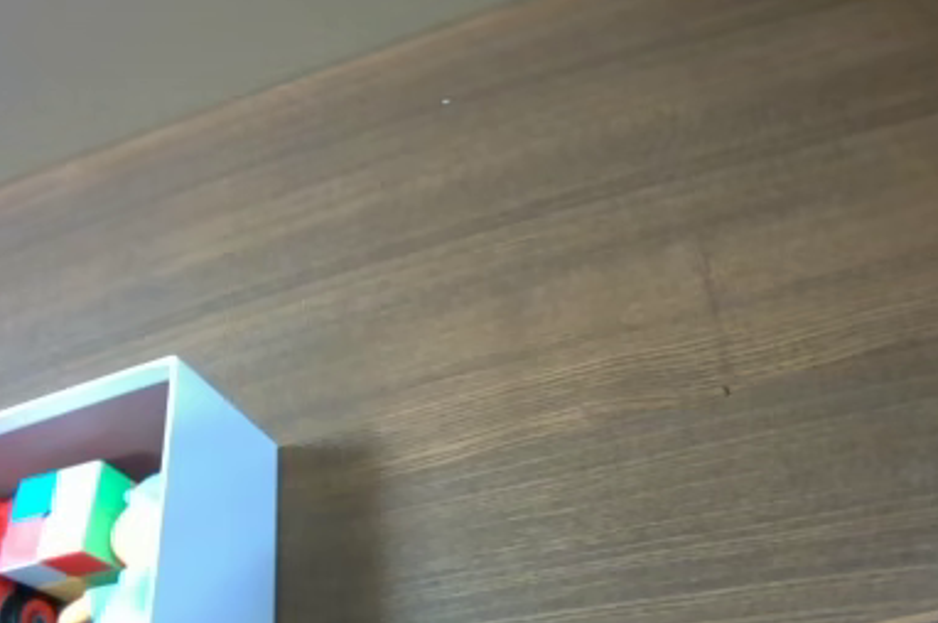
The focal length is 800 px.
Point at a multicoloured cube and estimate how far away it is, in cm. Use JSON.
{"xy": [55, 555], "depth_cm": 37.5}
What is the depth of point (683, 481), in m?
0.365
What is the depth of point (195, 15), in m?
0.593
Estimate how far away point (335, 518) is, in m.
0.405
